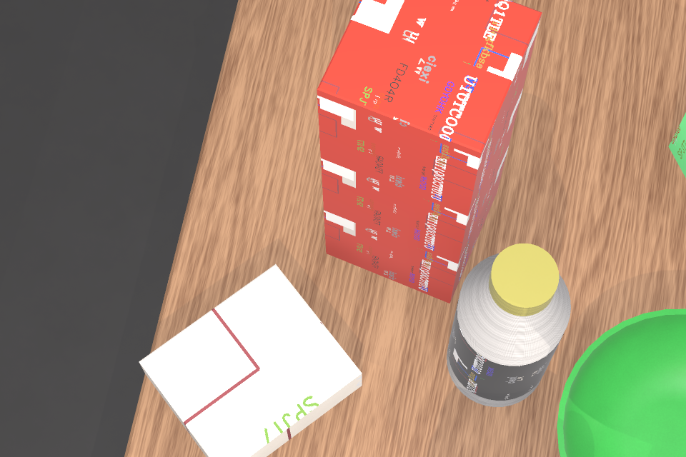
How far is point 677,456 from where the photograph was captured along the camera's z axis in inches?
29.36

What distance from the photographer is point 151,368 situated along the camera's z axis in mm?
740

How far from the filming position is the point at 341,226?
2.419ft

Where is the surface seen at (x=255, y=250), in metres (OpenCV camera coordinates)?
(-0.048, 0.012, 0.791)

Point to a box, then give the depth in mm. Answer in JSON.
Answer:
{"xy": [419, 133], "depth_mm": 593}

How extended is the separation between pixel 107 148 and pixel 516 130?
767 mm

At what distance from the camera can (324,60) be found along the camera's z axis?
831 mm

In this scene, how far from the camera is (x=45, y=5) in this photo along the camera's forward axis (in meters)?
1.560

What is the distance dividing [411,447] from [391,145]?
203 mm

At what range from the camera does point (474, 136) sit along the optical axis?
58.8cm

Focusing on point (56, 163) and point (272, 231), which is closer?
point (272, 231)

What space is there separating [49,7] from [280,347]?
0.914 metres

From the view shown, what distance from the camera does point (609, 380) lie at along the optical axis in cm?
75.2

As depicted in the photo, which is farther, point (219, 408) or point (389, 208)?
point (219, 408)

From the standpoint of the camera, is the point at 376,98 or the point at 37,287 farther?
the point at 37,287

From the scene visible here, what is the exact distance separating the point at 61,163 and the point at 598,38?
2.606 ft

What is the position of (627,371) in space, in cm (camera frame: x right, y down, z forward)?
(14.9, 7.5, 75.5)

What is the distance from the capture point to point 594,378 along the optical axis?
2.447 feet
